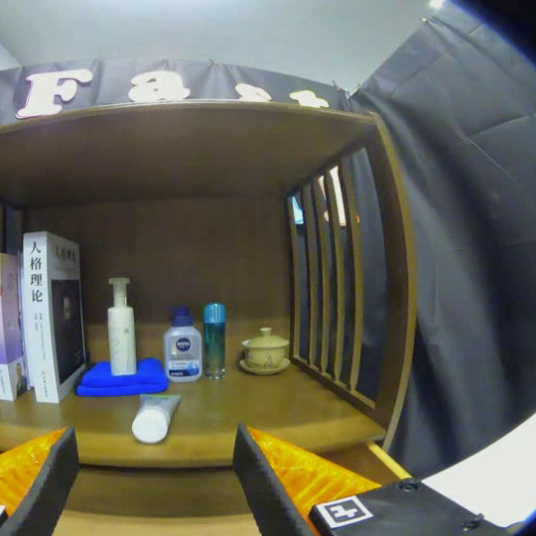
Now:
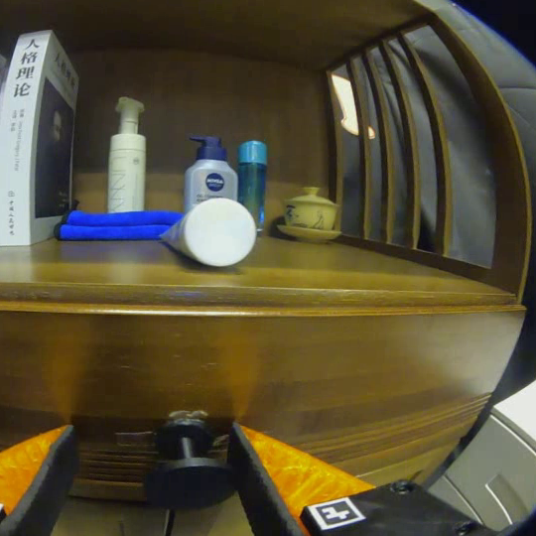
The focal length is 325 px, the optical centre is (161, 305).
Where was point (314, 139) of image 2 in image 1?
[277, 268]
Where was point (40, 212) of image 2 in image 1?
[63, 377]
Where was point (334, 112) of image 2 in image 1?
[292, 240]
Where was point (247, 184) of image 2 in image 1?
[210, 340]
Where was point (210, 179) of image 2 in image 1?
[180, 342]
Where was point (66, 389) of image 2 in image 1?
[80, 496]
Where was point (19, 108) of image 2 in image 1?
[37, 312]
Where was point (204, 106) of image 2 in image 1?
[182, 261]
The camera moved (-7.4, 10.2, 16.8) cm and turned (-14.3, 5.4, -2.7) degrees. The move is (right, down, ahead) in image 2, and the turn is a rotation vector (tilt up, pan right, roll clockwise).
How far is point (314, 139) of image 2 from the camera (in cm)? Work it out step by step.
In image 1: (277, 268)
Lens distortion: too large to triangulate
Depth ≈ 41.8 cm
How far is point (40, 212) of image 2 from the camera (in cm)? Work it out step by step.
In image 1: (63, 377)
Lens distortion: too large to triangulate
Depth ≈ 28.0 cm
